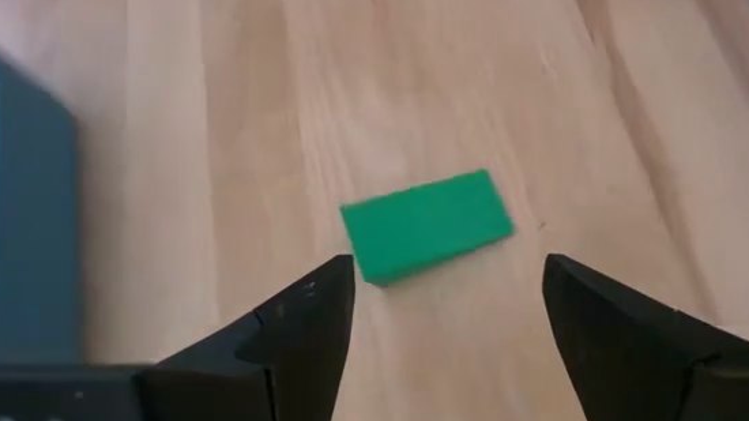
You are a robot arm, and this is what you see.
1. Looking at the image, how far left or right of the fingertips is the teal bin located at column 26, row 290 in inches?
6.2 inches to the left
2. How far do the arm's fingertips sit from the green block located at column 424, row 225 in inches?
2.4 inches
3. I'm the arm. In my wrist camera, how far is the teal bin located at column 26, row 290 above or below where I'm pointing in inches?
1.3 inches down
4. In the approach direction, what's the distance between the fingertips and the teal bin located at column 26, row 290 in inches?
1.9 inches
